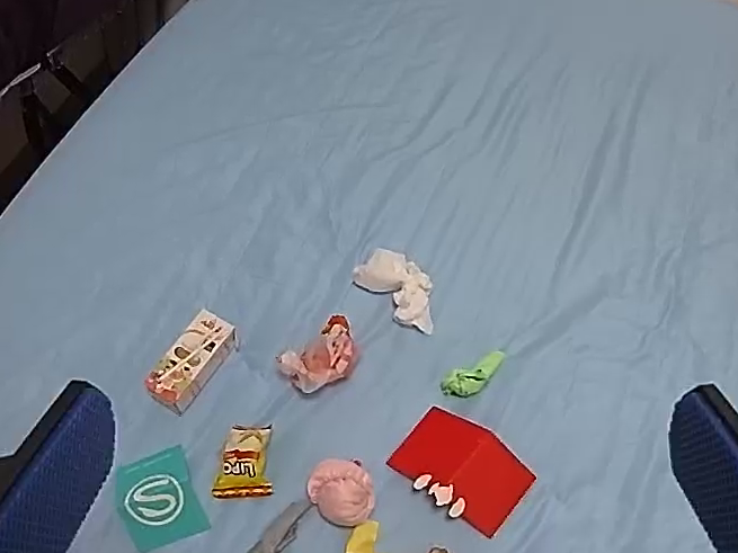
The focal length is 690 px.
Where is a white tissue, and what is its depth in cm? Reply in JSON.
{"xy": [389, 270], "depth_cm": 83.1}
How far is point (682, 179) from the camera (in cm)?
96.7
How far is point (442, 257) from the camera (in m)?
0.876
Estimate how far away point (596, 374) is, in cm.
77.6
